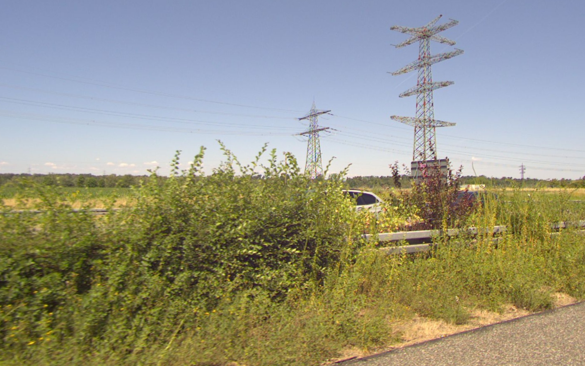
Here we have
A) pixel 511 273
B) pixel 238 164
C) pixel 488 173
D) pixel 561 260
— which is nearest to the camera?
pixel 238 164

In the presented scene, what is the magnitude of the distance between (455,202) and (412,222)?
2.46 feet

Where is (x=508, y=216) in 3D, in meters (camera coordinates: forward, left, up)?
(7.04, -3.74, -0.57)

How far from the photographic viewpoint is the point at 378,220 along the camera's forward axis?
5.82 metres

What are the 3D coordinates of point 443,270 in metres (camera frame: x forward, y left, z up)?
(5.30, -1.97, -1.09)

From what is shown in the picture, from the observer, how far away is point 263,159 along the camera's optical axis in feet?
15.3

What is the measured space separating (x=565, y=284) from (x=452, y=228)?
5.22 feet

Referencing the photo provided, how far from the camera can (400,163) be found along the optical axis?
22.7 ft

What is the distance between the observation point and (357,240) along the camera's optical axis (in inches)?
205

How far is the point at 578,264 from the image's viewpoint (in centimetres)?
599

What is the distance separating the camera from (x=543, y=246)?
23.1 ft

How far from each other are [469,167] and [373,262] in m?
2.79

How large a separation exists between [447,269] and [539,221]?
7.86 feet

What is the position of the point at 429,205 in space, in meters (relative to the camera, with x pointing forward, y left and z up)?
(6.40, -2.15, -0.34)

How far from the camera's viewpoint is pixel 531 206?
7.03 metres

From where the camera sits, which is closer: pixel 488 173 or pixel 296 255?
pixel 296 255

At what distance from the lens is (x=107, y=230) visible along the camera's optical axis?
389 cm

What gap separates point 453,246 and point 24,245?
5.26 metres

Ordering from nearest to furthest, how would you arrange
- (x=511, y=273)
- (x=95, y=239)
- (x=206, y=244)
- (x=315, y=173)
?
(x=95, y=239) < (x=206, y=244) < (x=315, y=173) < (x=511, y=273)

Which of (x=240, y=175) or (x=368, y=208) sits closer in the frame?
(x=240, y=175)

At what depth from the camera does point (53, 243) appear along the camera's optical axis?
11.7 feet

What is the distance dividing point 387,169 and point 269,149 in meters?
2.31

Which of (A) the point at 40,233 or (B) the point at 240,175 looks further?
(B) the point at 240,175
